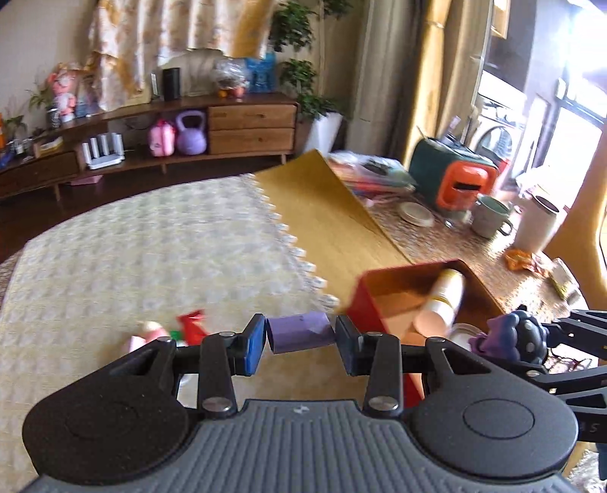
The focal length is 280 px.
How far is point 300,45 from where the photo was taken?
1.361 m

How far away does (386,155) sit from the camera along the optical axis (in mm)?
1731

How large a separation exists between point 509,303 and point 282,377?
15.94 inches

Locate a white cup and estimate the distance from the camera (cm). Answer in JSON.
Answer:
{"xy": [537, 223], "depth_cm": 45.9}

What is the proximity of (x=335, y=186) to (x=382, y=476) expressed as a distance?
56.8cm

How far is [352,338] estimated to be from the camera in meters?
0.109

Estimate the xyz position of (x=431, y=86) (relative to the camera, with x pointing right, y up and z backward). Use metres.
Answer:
(0.750, 0.945, -1.289)

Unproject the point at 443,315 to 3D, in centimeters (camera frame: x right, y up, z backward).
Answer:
(16.8, -7.4, -29.7)

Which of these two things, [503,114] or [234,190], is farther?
[503,114]

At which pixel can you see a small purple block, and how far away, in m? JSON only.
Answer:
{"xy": [299, 332], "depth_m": 0.137}

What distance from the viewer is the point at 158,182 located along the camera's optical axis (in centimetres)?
155.4

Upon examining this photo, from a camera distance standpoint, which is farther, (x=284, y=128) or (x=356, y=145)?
(x=356, y=145)

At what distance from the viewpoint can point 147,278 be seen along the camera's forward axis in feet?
1.206

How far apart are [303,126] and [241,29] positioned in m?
0.755

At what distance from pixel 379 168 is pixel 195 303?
474mm

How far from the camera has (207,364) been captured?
3.02 inches

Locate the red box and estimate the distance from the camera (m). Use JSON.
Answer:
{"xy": [365, 303], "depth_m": 0.304}

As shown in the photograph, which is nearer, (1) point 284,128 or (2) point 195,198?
(2) point 195,198

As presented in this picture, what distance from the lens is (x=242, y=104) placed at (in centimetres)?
140.9

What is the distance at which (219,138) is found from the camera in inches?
58.51
